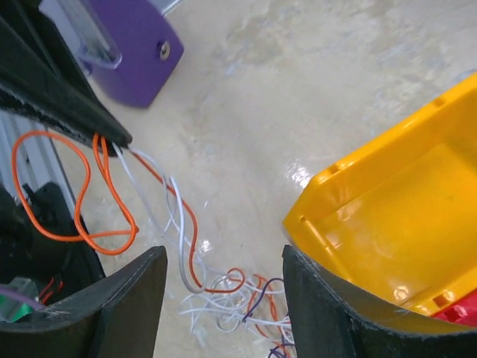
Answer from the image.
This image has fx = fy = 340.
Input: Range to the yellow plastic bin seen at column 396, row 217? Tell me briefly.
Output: Around 0.303m.
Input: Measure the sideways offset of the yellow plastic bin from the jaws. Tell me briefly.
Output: Best guess: 0.154m to the right.
